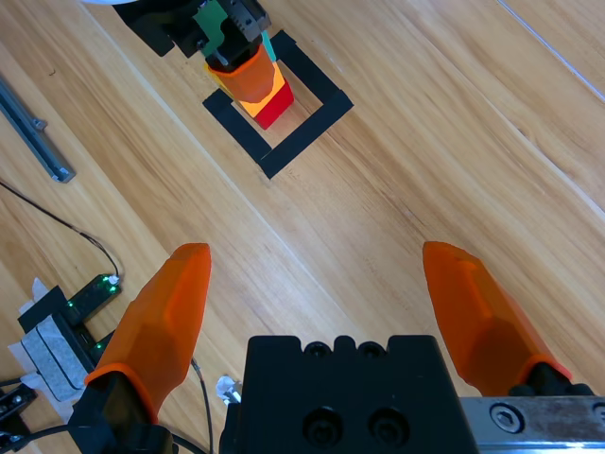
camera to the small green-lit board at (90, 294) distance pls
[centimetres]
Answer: 34.9cm
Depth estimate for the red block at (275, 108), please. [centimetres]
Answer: 32.5cm
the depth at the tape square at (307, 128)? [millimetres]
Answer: 341mm
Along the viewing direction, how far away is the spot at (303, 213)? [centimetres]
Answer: 33.8cm
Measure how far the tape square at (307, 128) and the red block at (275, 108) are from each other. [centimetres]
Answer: 3.5cm
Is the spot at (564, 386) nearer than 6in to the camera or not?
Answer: yes
